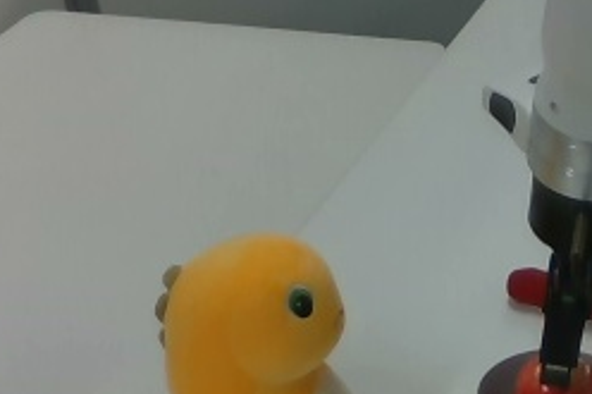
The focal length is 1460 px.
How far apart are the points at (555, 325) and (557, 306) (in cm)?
1.6
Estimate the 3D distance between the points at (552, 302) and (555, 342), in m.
0.048
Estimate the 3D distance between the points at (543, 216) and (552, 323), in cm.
7.2
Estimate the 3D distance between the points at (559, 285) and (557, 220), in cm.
5.1
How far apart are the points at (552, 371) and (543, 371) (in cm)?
1.3
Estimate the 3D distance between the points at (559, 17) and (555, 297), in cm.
19.5
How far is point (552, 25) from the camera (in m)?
0.867
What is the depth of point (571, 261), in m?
0.982
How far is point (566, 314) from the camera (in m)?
0.975
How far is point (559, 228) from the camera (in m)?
0.966
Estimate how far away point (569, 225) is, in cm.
96.1
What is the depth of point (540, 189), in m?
0.962
